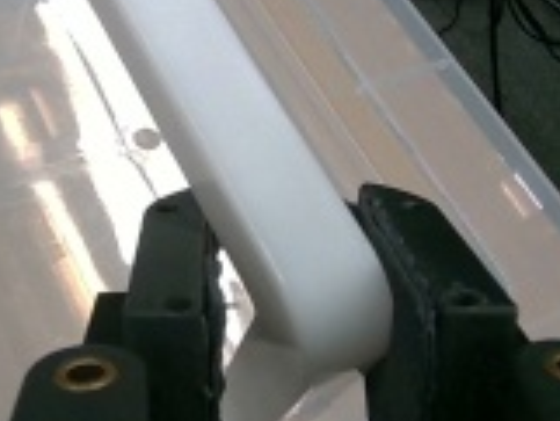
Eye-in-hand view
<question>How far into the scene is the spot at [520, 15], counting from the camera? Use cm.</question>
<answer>approx. 176.3 centimeters</answer>
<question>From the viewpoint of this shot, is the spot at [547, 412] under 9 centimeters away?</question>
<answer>yes</answer>
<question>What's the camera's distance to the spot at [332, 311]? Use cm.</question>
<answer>approx. 9.1 centimeters</answer>
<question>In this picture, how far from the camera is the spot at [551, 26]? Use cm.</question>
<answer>approx. 178.2 centimeters</answer>
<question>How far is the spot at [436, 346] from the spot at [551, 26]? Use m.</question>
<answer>approx. 1.860 meters</answer>
